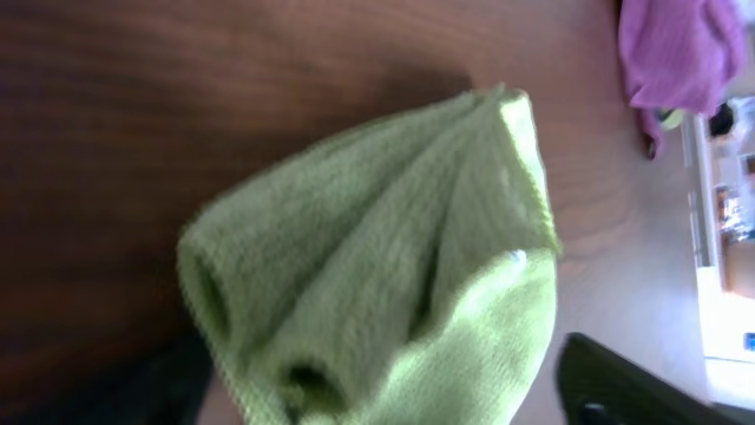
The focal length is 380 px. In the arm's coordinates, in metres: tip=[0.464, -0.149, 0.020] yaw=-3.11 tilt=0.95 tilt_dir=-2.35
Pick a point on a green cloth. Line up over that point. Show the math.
Green cloth: at (368, 261)
Where the gripper would land: (301, 332)
Offset right in the picture ≈ -0.012 m (measured parallel to the ground, though from here the point appears right of the landing spot)
Offset up in the picture ≈ 0.021 m
Picture right, in the arm's axes = (cos(yaw), sin(yaw)) = (cos(-3.11), sin(-3.11)) = (-1.000, -0.032)
Picture up, in the arm's axes = (-sin(yaw), cos(yaw)) = (0.032, -1.000)
Move = offset right × picture right + offset up × picture up = -0.012 × (-1.000, -0.032) + 0.021 × (0.032, -1.000) = (0.013, -0.021) m
Target = tip + move = (0.464, -0.149) + (0.013, -0.021) = (0.477, -0.170) m
Distance to move = √(0.013² + (-0.021)²) = 0.025 m
Lined up already (within 0.02 m)? 0.025 ≥ 0.02, so no
